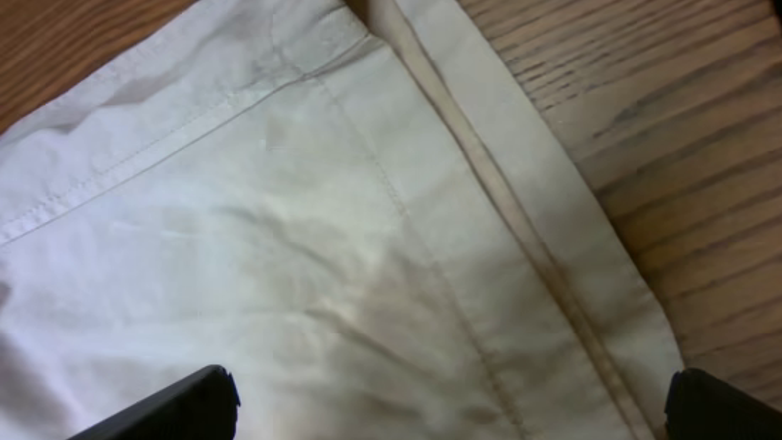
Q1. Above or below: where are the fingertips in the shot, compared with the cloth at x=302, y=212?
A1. below

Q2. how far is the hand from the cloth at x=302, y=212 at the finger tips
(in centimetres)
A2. 10.7

